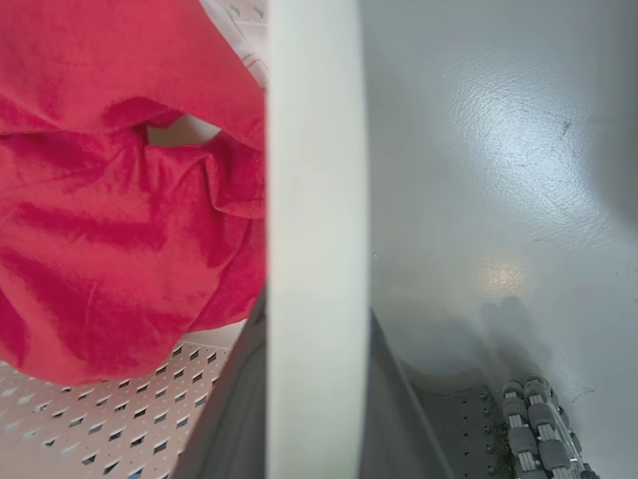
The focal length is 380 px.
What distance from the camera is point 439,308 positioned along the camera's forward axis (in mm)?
406

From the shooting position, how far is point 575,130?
324 mm

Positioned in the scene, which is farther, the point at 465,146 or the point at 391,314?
the point at 391,314

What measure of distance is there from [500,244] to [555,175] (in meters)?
0.076

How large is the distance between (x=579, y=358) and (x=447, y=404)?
0.139m

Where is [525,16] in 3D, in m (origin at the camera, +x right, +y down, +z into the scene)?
(0.166, -0.180, 0.309)

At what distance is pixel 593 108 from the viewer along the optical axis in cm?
31.6

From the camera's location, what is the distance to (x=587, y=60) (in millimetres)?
306

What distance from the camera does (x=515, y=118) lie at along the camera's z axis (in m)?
0.334

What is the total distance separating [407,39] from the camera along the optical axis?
335 millimetres

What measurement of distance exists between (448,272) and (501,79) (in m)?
0.183

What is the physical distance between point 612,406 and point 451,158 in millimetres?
301

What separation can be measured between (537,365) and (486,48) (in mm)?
309

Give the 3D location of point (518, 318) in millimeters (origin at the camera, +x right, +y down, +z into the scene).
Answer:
(197, 78, 387)

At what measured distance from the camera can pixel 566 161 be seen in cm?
33.3

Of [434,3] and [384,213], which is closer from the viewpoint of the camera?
[434,3]

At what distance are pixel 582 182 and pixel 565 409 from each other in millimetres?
240

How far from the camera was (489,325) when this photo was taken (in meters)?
0.397

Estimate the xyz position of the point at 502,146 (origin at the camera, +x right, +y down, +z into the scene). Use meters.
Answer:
(0.162, -0.082, 0.344)

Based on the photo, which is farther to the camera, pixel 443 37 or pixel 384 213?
pixel 384 213

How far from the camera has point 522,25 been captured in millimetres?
311
